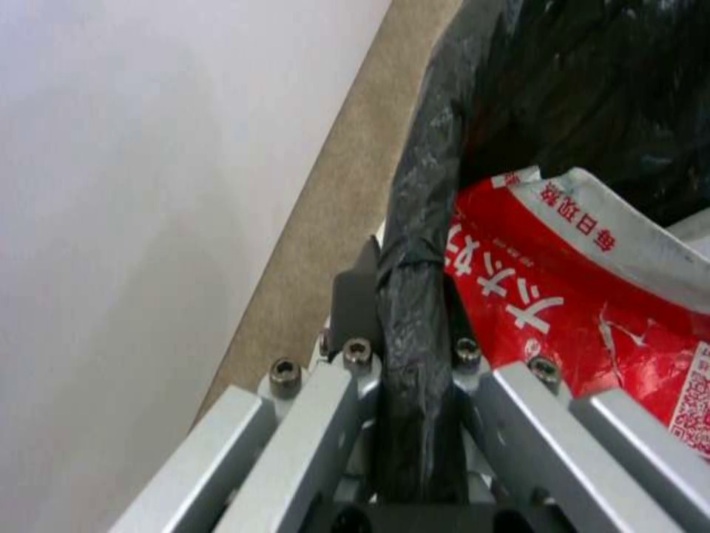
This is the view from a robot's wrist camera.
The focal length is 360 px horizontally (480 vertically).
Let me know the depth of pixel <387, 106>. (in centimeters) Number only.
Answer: 77.2
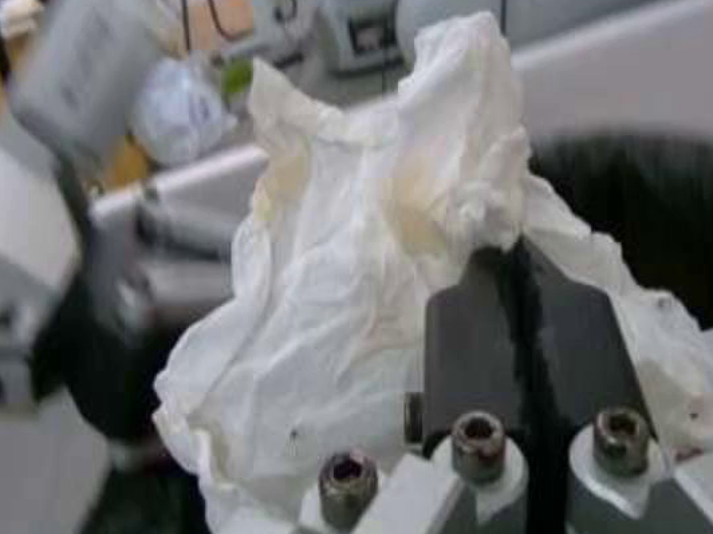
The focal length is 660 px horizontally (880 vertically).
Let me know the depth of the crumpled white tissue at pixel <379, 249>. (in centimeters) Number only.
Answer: 13.7
